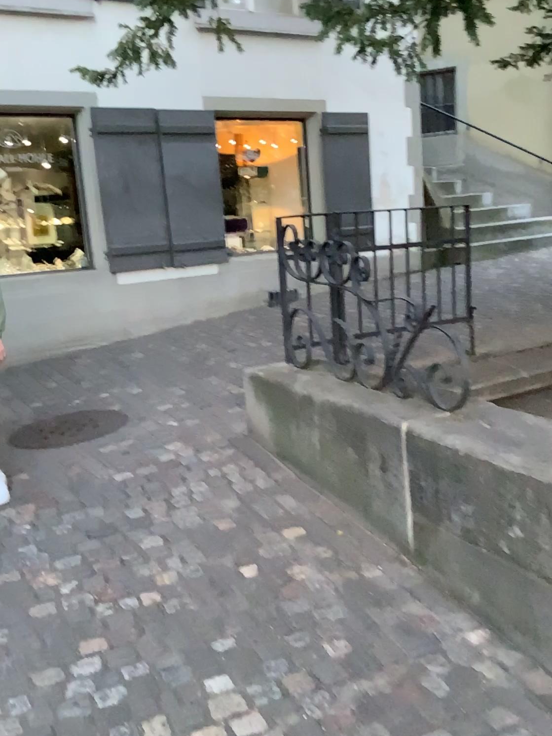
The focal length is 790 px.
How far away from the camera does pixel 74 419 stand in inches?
190

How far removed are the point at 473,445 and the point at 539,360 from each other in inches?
101

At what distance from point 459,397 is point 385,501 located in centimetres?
53

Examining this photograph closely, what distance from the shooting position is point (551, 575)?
2282 millimetres

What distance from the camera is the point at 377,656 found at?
247cm

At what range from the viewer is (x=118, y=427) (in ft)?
15.5

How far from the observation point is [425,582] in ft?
9.47

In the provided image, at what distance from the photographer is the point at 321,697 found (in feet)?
7.50

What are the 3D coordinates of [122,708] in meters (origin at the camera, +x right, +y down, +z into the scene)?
(-0.44, 0.97, 2.28)

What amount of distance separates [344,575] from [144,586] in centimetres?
74

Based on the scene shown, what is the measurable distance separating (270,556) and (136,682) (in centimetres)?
84

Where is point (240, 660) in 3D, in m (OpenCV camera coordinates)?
(-0.11, 0.91, 2.48)

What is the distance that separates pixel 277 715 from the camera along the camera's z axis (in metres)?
2.22

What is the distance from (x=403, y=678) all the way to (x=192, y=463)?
197cm

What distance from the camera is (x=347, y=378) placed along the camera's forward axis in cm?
380

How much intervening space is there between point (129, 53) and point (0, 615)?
6.72 feet

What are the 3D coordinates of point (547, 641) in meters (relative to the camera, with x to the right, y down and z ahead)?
(0.80, 0.81, 2.33)

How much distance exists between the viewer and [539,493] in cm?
228
